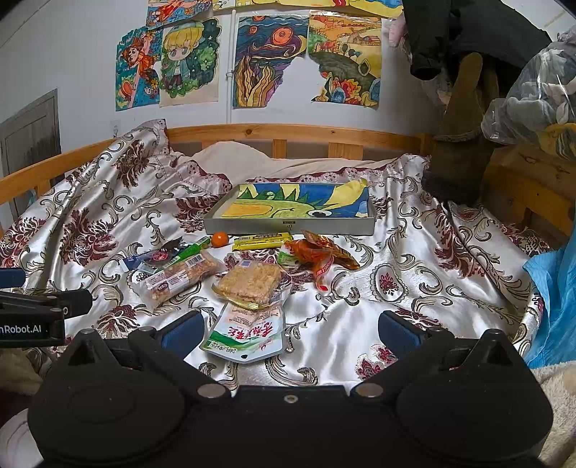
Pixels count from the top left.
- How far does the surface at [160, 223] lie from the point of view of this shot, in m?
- 0.535 metres.
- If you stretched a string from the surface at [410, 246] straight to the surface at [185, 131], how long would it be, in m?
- 0.842 metres.
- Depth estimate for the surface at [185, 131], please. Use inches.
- 34.2 inches.
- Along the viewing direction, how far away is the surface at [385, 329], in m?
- 0.120 metres.
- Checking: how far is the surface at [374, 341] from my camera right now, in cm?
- 28.6 centimetres.
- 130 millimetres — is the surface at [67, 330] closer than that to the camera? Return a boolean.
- False
